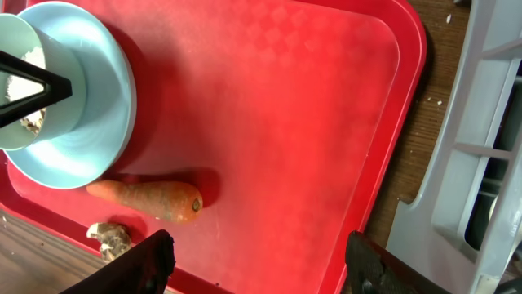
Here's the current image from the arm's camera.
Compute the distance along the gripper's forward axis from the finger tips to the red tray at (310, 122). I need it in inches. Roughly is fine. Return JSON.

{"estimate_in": 6}

